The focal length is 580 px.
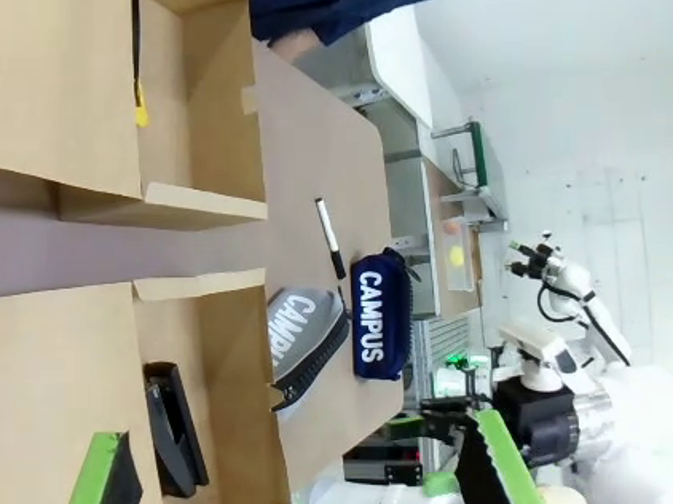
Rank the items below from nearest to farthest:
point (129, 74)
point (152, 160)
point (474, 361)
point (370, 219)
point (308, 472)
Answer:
point (129, 74)
point (152, 160)
point (308, 472)
point (370, 219)
point (474, 361)

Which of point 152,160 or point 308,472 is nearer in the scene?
point 152,160

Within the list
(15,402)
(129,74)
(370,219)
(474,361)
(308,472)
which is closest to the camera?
(15,402)

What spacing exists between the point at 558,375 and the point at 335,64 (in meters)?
1.218

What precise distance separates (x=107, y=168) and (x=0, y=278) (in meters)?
0.111

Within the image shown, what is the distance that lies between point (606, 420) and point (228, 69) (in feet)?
1.696

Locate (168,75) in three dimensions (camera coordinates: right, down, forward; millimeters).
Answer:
(-166, -180, 549)

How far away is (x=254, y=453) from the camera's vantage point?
53.2cm

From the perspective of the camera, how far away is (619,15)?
264.8 cm

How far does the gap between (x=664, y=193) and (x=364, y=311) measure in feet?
9.405

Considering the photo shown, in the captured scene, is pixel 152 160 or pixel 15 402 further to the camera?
pixel 152 160

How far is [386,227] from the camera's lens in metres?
1.175

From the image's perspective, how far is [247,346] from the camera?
535mm

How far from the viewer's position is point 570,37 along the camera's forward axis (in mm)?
2941

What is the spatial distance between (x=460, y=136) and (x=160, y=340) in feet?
6.953

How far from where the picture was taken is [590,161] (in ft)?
10.700

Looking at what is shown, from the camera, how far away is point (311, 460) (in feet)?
2.479

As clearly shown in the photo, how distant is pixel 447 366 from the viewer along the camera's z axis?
2.204 metres

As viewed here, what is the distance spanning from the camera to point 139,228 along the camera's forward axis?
0.494m

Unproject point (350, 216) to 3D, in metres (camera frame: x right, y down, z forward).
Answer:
(0.024, -0.062, 0.995)

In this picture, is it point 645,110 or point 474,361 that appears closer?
point 474,361

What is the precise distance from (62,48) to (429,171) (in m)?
1.817

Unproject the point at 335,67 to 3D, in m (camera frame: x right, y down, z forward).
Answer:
(0.005, -0.506, 1.542)
